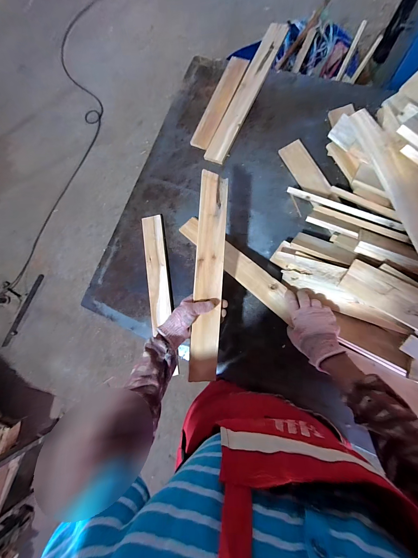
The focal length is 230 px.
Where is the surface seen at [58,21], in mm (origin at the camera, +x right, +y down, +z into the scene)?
(-1085, -1855, 1661)

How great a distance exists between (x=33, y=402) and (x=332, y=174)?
6.438ft

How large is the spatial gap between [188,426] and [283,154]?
78.0 centimetres

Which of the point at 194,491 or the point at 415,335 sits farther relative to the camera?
the point at 415,335

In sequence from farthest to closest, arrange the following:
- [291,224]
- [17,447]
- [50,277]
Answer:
[50,277] → [17,447] → [291,224]

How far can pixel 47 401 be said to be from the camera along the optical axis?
57.45 inches

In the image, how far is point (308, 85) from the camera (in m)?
0.76

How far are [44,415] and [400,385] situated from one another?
1.83 m

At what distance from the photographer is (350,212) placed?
592mm

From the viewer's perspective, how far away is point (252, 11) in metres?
1.51

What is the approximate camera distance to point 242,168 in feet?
2.45

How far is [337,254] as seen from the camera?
58.6 centimetres

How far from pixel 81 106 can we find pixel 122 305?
1621 millimetres

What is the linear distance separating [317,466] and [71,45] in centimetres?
259.1

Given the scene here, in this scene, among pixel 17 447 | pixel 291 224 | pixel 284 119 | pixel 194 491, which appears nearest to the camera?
pixel 194 491

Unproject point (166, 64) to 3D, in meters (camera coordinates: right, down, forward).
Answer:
(-0.275, -1.390, 1.495)

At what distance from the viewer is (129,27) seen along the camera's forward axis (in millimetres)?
1611

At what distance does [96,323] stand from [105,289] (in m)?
0.86

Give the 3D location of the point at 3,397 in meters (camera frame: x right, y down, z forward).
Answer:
(-1.179, 0.676, 1.320)

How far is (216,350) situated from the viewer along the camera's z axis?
549 mm

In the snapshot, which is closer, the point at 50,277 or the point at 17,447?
the point at 17,447

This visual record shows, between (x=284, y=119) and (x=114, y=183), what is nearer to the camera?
(x=284, y=119)

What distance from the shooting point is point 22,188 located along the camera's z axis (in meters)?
1.64
